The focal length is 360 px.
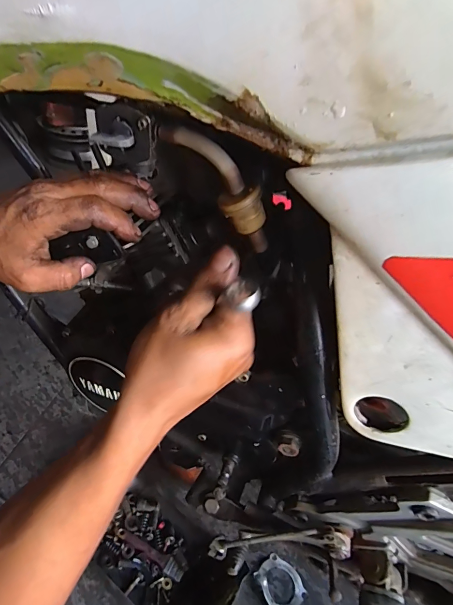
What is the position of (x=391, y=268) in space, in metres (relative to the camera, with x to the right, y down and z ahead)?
(0.078, -0.011, 0.200)

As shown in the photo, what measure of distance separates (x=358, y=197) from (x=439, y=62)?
1.95 inches

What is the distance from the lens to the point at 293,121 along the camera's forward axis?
0.612 feet

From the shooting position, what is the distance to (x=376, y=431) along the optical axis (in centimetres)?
25.8

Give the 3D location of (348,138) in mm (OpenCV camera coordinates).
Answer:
(49, -66, 184)

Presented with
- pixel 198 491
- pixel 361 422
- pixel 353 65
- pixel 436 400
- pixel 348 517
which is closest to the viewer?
pixel 353 65

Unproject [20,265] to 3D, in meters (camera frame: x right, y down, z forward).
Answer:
(-0.166, -0.026, 0.271)

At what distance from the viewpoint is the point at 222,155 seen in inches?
9.22

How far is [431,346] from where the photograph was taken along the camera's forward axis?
0.212m

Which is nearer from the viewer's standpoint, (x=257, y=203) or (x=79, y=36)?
(x=79, y=36)

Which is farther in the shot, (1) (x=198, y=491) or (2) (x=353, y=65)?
(1) (x=198, y=491)

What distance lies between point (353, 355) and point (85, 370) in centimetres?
26.1

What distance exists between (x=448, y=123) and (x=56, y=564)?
31.2 centimetres

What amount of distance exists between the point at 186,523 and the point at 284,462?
37.3cm

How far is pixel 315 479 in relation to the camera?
0.331 m

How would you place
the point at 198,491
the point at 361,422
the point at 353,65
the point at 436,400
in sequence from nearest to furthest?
1. the point at 353,65
2. the point at 436,400
3. the point at 361,422
4. the point at 198,491

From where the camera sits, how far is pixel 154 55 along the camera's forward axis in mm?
185

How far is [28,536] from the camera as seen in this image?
200 mm

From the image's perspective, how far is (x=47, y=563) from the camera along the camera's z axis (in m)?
0.196

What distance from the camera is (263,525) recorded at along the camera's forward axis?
0.382 metres

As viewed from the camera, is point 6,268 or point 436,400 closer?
point 436,400

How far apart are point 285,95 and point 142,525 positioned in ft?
2.165

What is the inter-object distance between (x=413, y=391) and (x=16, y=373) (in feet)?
2.754
